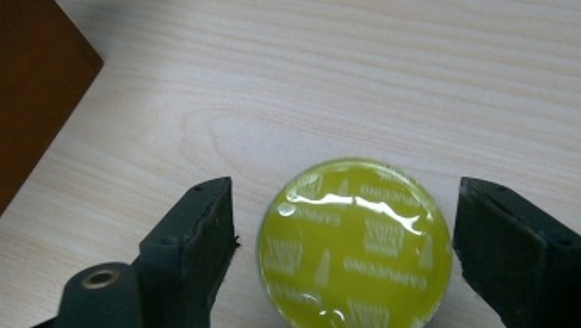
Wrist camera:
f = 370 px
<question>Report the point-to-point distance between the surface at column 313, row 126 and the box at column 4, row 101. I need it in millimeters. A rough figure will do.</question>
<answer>119 millimetres</answer>
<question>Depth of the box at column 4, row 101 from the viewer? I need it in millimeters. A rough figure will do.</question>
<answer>147 millimetres</answer>
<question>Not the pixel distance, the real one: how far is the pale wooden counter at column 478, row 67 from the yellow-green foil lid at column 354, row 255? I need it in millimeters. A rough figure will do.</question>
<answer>118 millimetres</answer>
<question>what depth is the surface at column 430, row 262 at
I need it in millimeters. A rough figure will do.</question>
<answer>86 millimetres</answer>
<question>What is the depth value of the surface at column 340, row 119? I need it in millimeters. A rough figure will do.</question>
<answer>159 millimetres</answer>
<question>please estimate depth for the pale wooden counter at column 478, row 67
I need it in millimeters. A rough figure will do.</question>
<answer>163 millimetres</answer>
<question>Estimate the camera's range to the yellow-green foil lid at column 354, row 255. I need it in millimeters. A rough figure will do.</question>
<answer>95 millimetres</answer>
